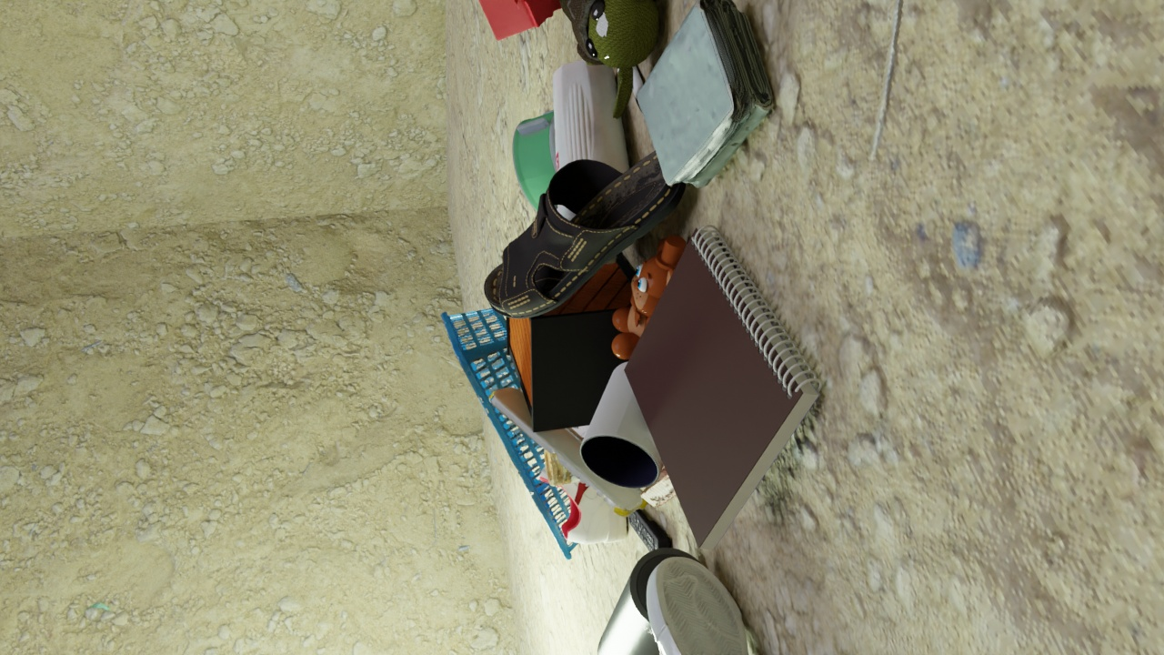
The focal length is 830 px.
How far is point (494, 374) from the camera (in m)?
1.218
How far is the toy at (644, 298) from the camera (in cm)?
80.4
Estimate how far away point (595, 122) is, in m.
0.878
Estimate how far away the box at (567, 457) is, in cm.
96.9
